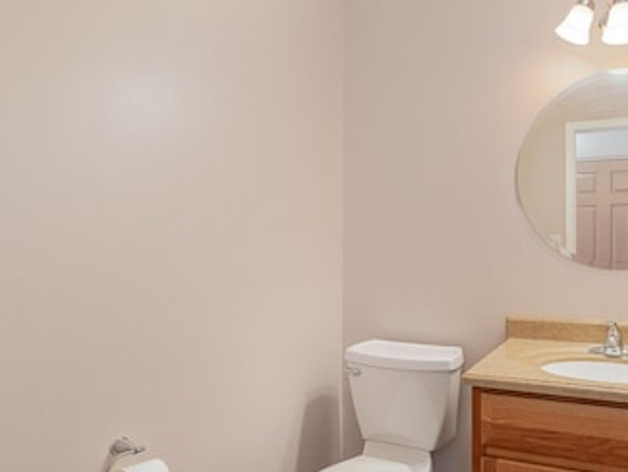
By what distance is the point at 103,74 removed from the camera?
1381mm

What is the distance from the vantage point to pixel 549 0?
5.65 feet

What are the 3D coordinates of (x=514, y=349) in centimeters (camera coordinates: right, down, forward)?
(73, 41, 158)

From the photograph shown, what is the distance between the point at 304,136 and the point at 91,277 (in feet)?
3.23

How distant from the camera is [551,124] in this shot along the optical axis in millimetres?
1704

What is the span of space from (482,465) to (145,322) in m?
1.04

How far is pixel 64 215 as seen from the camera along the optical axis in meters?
1.30

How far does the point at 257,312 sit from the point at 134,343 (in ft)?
1.50

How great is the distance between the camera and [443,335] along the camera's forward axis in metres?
1.93

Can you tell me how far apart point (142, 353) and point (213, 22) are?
1.03 metres

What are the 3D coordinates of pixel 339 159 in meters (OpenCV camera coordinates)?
(0.14, -0.34, 2.21)

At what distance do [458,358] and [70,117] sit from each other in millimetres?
1378

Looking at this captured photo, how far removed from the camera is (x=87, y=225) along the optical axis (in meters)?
1.34

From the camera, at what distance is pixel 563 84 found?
5.52 feet

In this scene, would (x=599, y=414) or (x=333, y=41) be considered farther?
(x=333, y=41)

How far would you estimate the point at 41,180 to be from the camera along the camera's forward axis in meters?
1.26

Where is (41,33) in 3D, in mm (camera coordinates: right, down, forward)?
(-569, -443, 1266)

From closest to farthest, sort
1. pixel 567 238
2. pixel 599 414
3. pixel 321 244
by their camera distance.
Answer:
pixel 599 414 → pixel 567 238 → pixel 321 244

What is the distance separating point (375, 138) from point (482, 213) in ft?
1.97

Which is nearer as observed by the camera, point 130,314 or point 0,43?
point 0,43

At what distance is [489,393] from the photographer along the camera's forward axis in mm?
1293

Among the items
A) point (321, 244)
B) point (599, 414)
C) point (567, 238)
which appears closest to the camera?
point (599, 414)

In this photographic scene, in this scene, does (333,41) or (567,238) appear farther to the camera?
(333,41)
